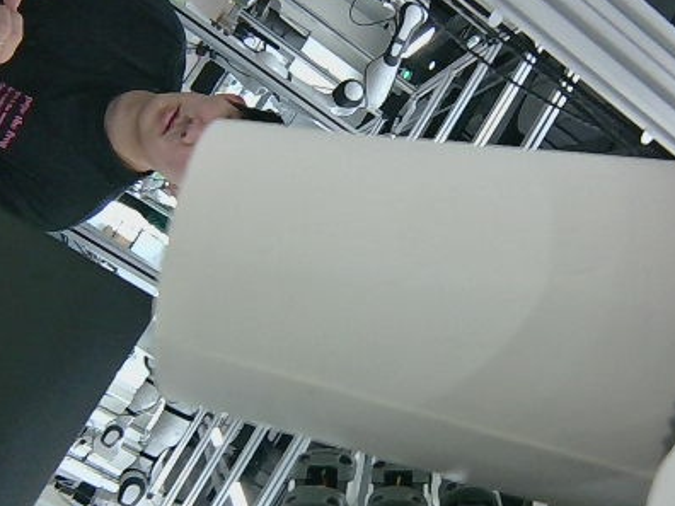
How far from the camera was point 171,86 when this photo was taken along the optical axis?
1.374m

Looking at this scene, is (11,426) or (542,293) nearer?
(542,293)

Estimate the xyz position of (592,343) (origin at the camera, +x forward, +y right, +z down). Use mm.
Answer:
(111, 37, 13)

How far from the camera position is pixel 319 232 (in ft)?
0.417

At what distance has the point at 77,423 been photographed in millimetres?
617

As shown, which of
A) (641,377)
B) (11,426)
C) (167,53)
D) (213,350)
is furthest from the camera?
(167,53)

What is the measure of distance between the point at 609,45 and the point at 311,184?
0.454 meters

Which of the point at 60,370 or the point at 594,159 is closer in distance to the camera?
the point at 594,159

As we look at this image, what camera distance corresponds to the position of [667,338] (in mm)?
109

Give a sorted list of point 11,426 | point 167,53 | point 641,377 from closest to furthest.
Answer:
point 641,377
point 11,426
point 167,53

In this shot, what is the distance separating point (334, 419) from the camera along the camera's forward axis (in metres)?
0.131

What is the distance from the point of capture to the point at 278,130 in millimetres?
143

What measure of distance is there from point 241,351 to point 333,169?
0.034 m

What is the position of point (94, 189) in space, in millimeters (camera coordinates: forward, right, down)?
(1323, -392, -101)

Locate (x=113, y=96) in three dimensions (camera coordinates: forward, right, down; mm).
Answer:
(1311, -355, -248)

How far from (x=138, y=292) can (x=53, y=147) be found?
0.738 m

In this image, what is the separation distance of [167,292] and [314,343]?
2.7 centimetres

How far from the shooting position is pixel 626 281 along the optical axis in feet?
0.366

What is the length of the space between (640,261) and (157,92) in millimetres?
1308

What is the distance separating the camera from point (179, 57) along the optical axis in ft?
4.535

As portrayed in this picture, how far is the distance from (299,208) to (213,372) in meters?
0.032

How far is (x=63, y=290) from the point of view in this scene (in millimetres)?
606
